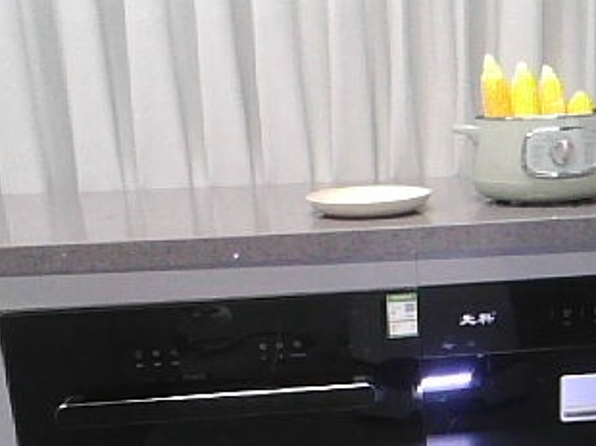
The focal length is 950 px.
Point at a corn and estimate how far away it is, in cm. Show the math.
Position in the image: (495, 91)
Edges: (496, 58), (496, 116)
Apparent size = 116 - 58 = 58 px
Actual size ≈ 9.0 cm
Distance from the camera = focal length * actual size / apparent size = 950 * 9.0 / 58 = 147.4 cm
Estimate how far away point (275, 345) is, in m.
1.38
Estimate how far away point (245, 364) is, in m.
1.38
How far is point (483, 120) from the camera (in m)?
1.48
